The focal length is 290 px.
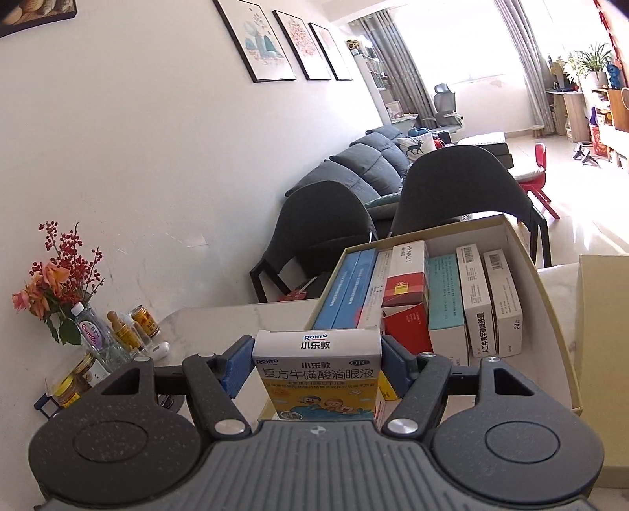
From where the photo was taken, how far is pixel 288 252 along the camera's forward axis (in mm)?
1244

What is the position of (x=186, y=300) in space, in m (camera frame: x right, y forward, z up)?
(-0.423, 0.894, -0.090)

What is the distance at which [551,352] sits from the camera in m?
0.176

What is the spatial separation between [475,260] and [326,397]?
276 millimetres

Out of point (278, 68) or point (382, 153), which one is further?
point (382, 153)

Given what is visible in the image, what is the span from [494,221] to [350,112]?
254.3 cm

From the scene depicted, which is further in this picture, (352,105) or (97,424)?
(352,105)

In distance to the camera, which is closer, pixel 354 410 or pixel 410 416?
pixel 410 416

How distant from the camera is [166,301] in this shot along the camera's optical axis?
830mm

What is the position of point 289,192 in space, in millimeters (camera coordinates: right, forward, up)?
(-131, 1398, 391)

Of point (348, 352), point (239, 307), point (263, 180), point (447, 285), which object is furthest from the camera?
point (263, 180)

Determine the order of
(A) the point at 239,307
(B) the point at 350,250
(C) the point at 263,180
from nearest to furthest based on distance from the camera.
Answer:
(B) the point at 350,250, (A) the point at 239,307, (C) the point at 263,180

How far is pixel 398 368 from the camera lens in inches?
4.09

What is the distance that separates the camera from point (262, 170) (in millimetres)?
1303

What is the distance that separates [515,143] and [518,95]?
0.839m

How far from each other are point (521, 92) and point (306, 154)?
149.22 inches

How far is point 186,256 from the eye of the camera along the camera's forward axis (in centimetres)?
91.7

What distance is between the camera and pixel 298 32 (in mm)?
1776

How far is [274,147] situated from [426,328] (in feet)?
4.457

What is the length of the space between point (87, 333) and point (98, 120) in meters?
0.651

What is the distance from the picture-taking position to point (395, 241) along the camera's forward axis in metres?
0.399

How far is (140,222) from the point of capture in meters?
0.776

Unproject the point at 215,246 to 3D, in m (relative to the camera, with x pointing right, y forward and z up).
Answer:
(-0.365, 1.030, 0.095)
